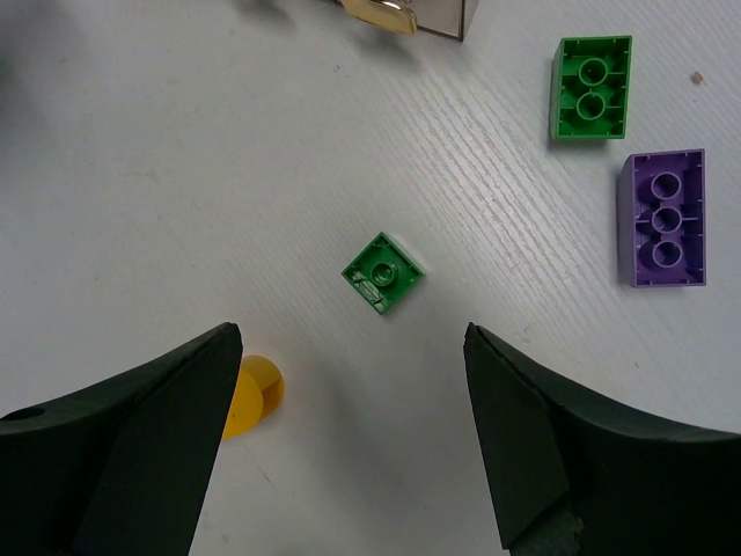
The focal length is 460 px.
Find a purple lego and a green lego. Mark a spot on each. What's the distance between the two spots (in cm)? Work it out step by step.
Purple lego: at (662, 184), depth ≈ 21.7 cm
Green lego: at (591, 81), depth ≈ 22.2 cm
Difference across the image ≈ 6.1 cm
Depth difference = 22.2 - 21.7 = 0.5 cm
Straight-line distance = √(difference across the image² + depth difference²) = √(6.1² + 0.5²) = 6.1 cm
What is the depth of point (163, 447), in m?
0.096
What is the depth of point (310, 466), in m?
0.277
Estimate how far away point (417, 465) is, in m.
0.264
